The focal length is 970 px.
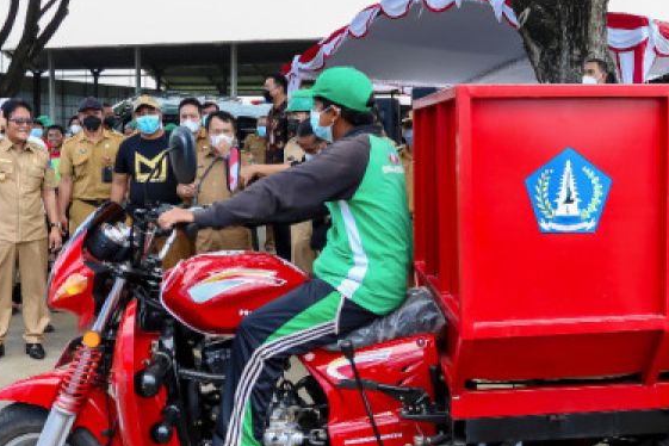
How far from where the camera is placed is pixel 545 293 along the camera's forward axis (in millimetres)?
2968

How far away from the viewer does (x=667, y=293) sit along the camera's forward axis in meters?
2.98

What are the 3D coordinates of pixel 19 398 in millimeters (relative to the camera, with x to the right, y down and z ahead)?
(-1147, 640, 3565)

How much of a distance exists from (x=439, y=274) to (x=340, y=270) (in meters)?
0.37

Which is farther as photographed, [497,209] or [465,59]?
[465,59]

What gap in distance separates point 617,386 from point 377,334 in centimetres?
85

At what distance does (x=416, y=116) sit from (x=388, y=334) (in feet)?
2.91

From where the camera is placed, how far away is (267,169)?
17.6ft

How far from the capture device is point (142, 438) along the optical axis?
354cm

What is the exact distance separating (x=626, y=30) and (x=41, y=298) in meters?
8.07

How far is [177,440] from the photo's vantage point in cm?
363

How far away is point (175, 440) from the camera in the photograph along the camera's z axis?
363 centimetres

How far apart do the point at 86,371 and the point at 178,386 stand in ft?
1.12

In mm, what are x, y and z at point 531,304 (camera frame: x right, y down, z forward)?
(606, 251, 2968)

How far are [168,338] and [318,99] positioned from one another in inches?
41.6

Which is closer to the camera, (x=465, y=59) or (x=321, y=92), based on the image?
(x=321, y=92)

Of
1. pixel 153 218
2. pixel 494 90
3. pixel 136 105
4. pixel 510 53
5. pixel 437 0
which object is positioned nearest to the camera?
pixel 494 90

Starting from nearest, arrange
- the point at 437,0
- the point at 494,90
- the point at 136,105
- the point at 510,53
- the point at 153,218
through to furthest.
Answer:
the point at 494,90
the point at 153,218
the point at 136,105
the point at 437,0
the point at 510,53

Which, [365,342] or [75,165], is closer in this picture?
[365,342]

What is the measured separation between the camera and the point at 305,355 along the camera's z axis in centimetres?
349

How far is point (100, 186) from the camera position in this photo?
8.24 metres

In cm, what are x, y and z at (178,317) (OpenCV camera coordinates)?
(-57, 35, 356)

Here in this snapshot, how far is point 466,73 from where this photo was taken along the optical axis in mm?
16001
